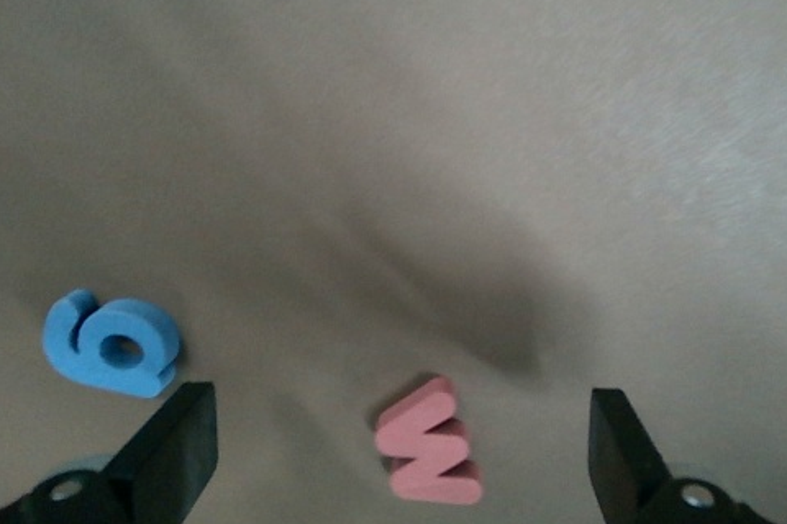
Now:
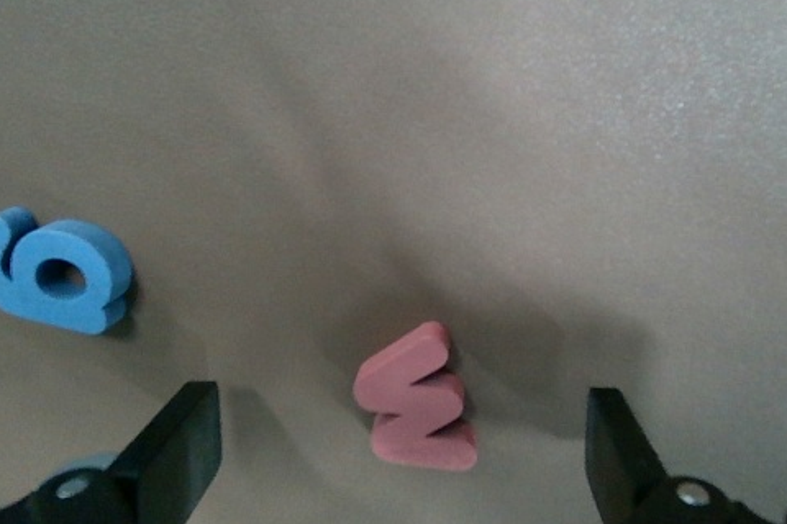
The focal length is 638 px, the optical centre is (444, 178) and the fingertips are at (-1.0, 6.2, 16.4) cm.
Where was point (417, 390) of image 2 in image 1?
[428, 437]
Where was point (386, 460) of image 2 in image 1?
[402, 498]
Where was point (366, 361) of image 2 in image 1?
[383, 412]
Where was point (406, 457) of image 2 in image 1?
[420, 494]
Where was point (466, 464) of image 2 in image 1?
[472, 498]
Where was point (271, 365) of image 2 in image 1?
[301, 419]
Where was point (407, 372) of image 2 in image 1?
[420, 423]
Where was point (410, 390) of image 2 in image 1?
[423, 438]
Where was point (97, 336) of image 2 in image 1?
[152, 399]
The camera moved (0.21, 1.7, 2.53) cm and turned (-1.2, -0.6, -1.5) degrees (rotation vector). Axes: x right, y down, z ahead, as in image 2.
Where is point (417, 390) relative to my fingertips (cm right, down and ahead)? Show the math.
Same point in image 1: (428, 437)
Lens distortion: small
Without the rotation = (428, 437) rotated by (1.2, 0.6, 1.5) degrees = (428, 421)
Disparity in y = 421 - 390 = 31 px
Pixels from centre = 421 - 178 = 243 px
Depth = (focal length * move down - pixels from centre * move ahead) / disparity = (638 * 1.7 - 243 * 2.53) / 31 = (1084.6 - 614.79) / 31 = 469.81 / 31 = 15.2 cm
Right of the camera = (x - centre x) * depth / focal length = (417 - 444) * 15.2 / 638 = -0.6 cm
Down from the camera = (y - centre y) * depth / focal length = (390 - 178) * 15.2 / 638 = 5.1 cm
Offset = (right, down, depth) - fingertips = (-0.6, 5.1, 15.2) - (-1.0, 6.2, 16.4) = (0.4, -1.1, -1.2) cm
Between the fingers? maybe
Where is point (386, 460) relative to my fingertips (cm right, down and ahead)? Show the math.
Same point in image 1: (402, 498)
Lens distortion: small
Without the rotation = (402, 498) rotated by (1.2, 0.6, 1.5) degrees = (401, 480)
Disparity in y = 480 - 460 = 20 px
Pixels from centre = 480 - 178 = 302 px
Depth = (focal length * move down - pixels from centre * move ahead) / disparity = (638 * 1.7 - 302 * 2.53) / 20 = (1084.6 - 764.06) / 20 = 320.54 / 20 = 16.0 cm
Right of the camera = (x - centre x) * depth / focal length = (386 - 444) * 16.0 / 638 = -1.5 cm
Down from the camera = (y - centre y) * depth / focal length = (460 - 178) * 16.0 / 638 = 7.1 cm
Offset = (right, down, depth) - fingertips = (-1.5, 7.1, 16.0) - (-1.0, 6.2, 16.4) = (-0.5, 0.9, -0.4) cm
Between the fingers? yes
